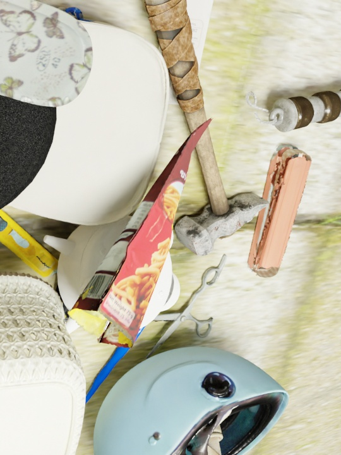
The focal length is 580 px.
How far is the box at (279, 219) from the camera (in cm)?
76.8
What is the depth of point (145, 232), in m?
0.516
